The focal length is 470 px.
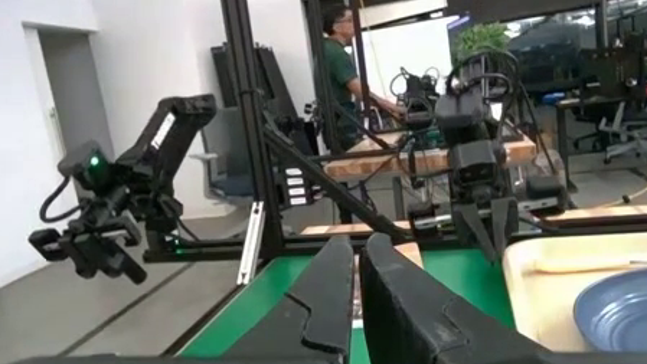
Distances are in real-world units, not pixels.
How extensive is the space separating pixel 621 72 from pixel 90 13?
457.6 centimetres

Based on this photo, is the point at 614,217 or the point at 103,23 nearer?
the point at 614,217

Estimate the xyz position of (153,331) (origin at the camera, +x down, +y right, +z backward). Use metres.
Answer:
(0.767, -0.871, -2.396)

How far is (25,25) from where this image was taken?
3923 millimetres

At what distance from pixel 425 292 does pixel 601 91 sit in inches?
156.93

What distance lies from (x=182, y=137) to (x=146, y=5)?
12.694 ft

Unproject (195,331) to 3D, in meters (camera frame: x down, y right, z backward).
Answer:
(0.191, -0.163, -0.597)

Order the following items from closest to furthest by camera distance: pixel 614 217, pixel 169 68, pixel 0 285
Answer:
pixel 614 217, pixel 0 285, pixel 169 68

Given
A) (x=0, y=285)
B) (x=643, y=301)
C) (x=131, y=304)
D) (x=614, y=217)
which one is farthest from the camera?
(x=0, y=285)

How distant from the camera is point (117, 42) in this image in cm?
427.9

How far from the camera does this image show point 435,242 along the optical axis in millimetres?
748

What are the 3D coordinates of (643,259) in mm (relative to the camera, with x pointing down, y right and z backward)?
(97, 399, -585)

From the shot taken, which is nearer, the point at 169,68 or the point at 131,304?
the point at 131,304

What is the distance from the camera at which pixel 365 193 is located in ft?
5.627

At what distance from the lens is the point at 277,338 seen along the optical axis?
0.202 feet

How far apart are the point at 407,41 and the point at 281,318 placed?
4.096 metres

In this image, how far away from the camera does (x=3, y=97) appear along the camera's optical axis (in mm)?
3657

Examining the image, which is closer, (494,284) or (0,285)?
(494,284)

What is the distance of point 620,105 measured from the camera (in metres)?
3.534

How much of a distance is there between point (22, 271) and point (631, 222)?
4.136 metres

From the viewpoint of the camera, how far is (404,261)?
0.090 meters

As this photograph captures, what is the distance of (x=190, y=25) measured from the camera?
4.087 m

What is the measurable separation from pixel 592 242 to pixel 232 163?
111.52 inches
